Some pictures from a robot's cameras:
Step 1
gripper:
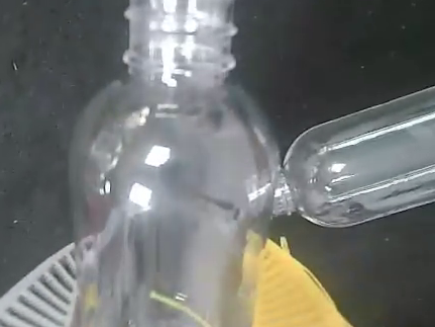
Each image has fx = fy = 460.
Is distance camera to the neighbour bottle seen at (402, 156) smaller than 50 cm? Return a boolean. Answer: true
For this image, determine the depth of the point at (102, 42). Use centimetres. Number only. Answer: 19.0
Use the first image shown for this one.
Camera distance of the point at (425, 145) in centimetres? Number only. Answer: 20.1
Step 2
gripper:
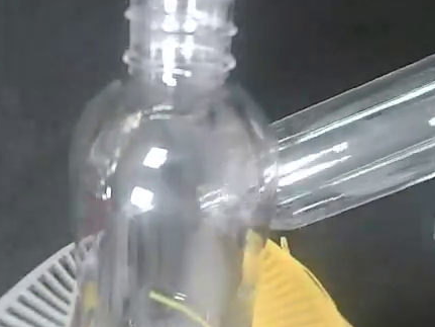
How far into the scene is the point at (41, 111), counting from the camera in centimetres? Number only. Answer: 19.2
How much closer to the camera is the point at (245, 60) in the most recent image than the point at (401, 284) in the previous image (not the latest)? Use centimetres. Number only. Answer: 3.4
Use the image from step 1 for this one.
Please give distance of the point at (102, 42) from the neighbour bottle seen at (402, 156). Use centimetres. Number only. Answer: 13.4
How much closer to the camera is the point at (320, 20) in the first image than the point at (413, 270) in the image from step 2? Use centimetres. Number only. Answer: 3.0
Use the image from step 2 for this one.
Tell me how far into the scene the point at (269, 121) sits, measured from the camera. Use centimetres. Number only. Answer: 19.8
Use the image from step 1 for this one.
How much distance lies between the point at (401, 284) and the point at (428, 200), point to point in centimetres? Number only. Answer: 4.3
